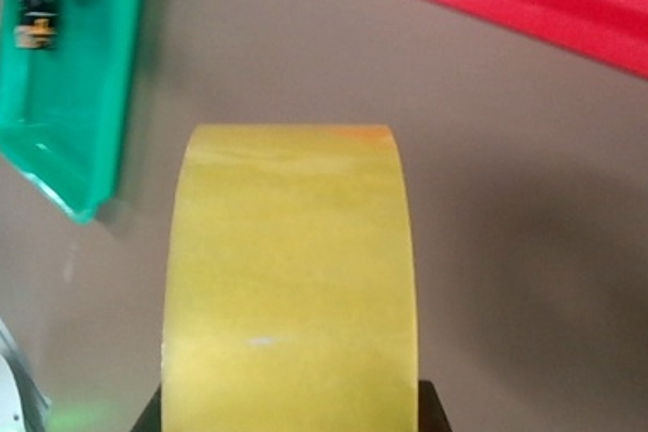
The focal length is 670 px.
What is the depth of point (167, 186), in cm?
58.9
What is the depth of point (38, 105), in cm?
76.4
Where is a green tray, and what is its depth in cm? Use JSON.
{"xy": [59, 103], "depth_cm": 73.0}
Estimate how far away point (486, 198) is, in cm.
36.7
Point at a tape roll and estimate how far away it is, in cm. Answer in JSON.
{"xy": [287, 390], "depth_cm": 13.2}
